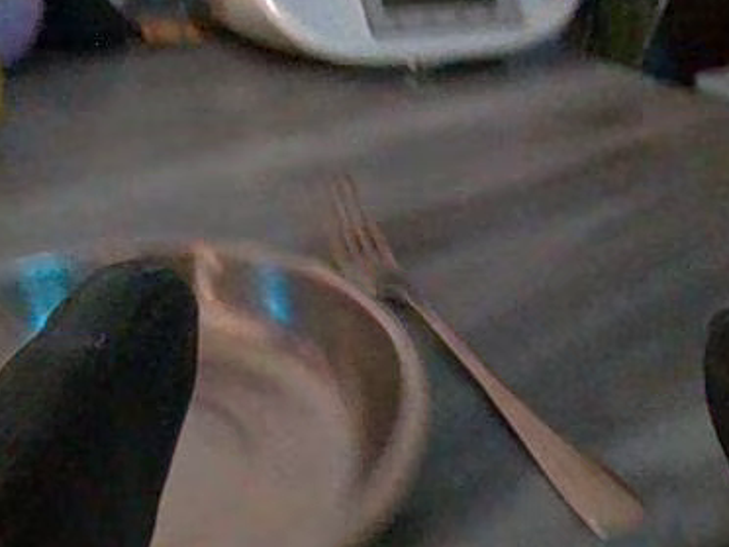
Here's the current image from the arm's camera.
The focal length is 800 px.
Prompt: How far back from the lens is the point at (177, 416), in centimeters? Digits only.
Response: 9.8

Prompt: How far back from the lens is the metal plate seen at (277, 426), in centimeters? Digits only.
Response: 23.2

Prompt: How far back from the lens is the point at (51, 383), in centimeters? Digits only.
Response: 7.2

